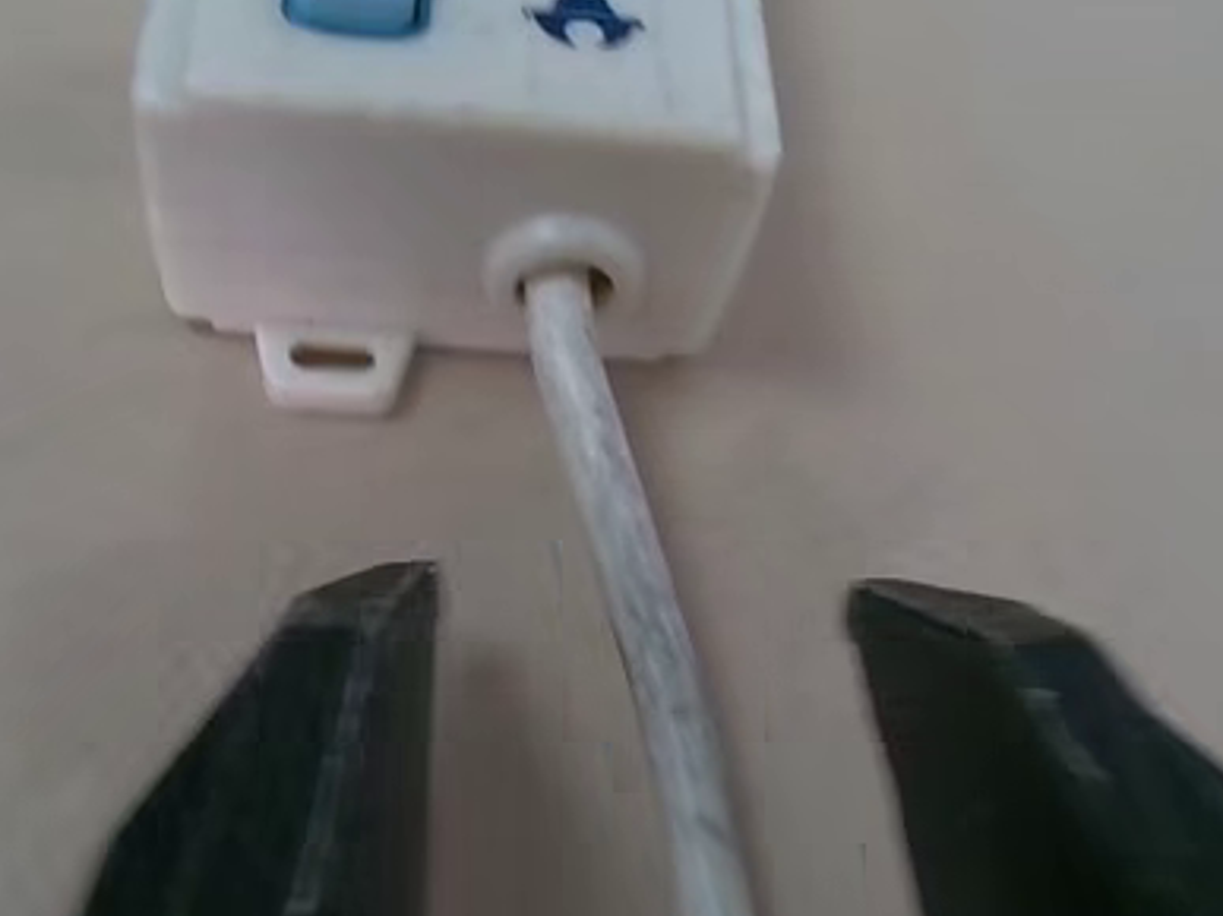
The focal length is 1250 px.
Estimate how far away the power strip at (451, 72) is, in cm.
12.7
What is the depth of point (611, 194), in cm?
12.7
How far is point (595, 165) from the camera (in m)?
0.123
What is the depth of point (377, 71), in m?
0.118
